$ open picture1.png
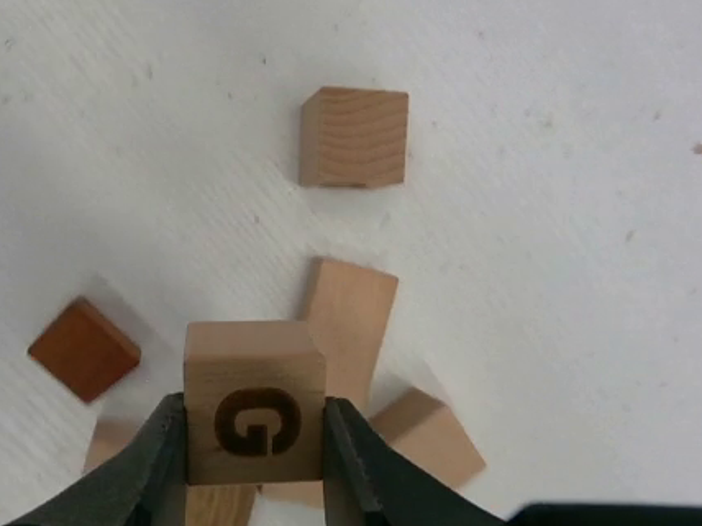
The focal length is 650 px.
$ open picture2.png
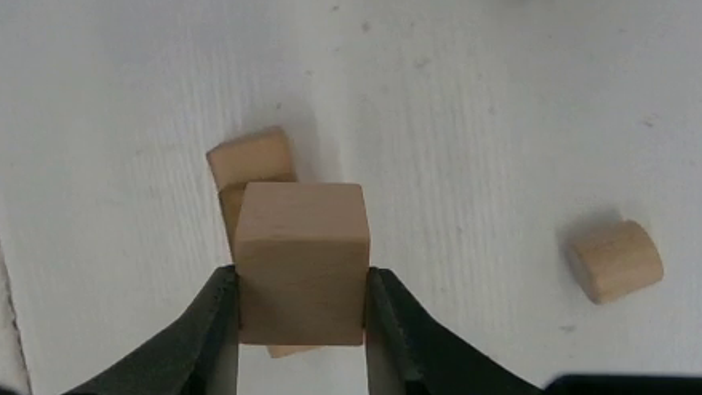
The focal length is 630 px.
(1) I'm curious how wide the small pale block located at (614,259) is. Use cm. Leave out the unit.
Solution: 3.4
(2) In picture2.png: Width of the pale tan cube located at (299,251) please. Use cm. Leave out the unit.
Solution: 2.9
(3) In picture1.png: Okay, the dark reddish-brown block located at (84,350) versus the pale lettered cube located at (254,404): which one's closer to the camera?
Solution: pale lettered cube
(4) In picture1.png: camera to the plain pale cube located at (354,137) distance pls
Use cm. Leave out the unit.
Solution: 19.8
